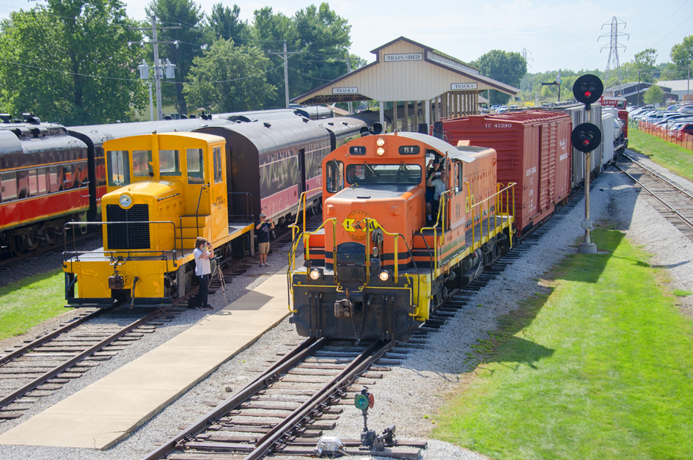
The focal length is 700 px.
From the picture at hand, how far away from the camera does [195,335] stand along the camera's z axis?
43.1ft

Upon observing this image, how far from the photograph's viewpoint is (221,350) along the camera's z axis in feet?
39.9

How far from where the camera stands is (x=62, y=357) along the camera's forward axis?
12.3 metres

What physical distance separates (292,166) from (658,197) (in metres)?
16.6

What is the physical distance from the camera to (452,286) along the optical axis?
15262mm

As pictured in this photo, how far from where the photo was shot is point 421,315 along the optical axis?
465 inches

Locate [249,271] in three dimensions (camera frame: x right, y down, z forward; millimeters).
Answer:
(-2608, 1106, 18881)

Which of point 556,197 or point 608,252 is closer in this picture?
point 608,252

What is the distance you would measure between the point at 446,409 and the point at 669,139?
2200 inches

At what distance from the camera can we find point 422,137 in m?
12.7

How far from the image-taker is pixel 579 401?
9.62 meters

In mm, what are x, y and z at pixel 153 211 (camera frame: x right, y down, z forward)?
(-4128, -393, 14983)

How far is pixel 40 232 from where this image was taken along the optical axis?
21696mm

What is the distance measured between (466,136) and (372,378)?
35.3 feet

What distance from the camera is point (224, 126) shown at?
20122 mm

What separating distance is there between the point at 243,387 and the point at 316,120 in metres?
21.5

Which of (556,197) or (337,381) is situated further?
(556,197)

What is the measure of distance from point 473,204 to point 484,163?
148cm

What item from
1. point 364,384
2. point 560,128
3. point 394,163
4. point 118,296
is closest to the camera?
point 364,384

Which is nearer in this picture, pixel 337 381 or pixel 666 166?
pixel 337 381

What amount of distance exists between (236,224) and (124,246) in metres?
4.77

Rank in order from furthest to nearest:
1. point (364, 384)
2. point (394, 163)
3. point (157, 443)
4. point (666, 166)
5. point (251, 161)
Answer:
point (666, 166), point (251, 161), point (394, 163), point (364, 384), point (157, 443)

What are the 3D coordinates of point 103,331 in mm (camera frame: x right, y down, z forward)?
(-4765, 2001, 13748)
